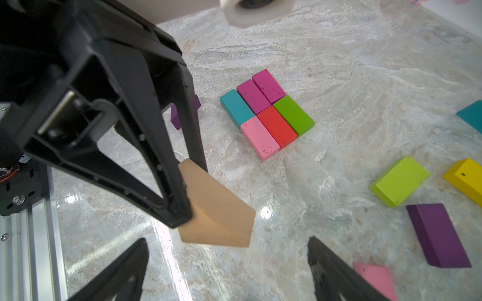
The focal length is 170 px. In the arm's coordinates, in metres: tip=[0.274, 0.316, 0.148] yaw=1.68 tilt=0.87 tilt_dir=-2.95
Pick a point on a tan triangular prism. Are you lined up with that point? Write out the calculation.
Tan triangular prism: pixel (221, 223)
Where the gripper would land if lowered straight down: (231, 246)
Error right in the image ≈ -0.004 m
Error up in the image ≈ 0.011 m
Image right, in the arm's axes = (cos(yaw), sin(yaw)) = (cos(1.68), sin(1.68)) = (-0.109, 0.994)
Image up, in the arm's axes = (-sin(yaw), cos(yaw)) = (-0.994, -0.109)
Move = error right × image right + error up × image up = -0.004 × (-0.109, 0.994) + 0.011 × (-0.994, -0.109) = (-0.010, -0.005) m
Target = tip + move = (0.274, 0.316) + (-0.010, -0.005) = (0.264, 0.311) m
Length of the move = √((-0.010)² + (-0.005)²) = 0.011 m
Lined up (within 0.02 m)? 0.011 < 0.02, so yes
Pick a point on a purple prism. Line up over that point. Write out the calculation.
Purple prism: pixel (430, 239)
Where the gripper would land if lowered straight down: (231, 246)
Error right in the image ≈ 0.206 m
Error up in the image ≈ 0.001 m
Image right, in the arm's axes = (cos(yaw), sin(yaw)) = (cos(1.68), sin(1.68)) = (-0.109, 0.994)
Image up, in the arm's axes = (-sin(yaw), cos(yaw)) = (-0.994, -0.109)
Move = error right × image right + error up × image up = 0.206 × (-0.109, 0.994) + 0.001 × (-0.994, -0.109) = (-0.023, 0.205) m
Target = tip + move = (0.274, 0.316) + (-0.023, 0.205) = (0.251, 0.521) m
Length of the move = √((-0.023)² + 0.205²) = 0.206 m
Lined up before moving (within 0.02 m)? 0.206 ≥ 0.02, so no
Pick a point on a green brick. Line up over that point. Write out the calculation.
Green brick: pixel (293, 114)
Where the gripper would land if lowered straight down: (231, 246)
Error right in the image ≈ 0.083 m
Error up in the image ≈ 0.156 m
Image right, in the arm's axes = (cos(yaw), sin(yaw)) = (cos(1.68), sin(1.68)) = (-0.109, 0.994)
Image up, in the arm's axes = (-sin(yaw), cos(yaw)) = (-0.994, -0.109)
Move = error right × image right + error up × image up = 0.083 × (-0.109, 0.994) + 0.156 × (-0.994, -0.109) = (-0.164, 0.065) m
Target = tip + move = (0.274, 0.316) + (-0.164, 0.065) = (0.110, 0.381) m
Length of the move = √((-0.164)² + 0.065²) = 0.176 m
Lined up before moving (within 0.02 m)? 0.176 ≥ 0.02, so no
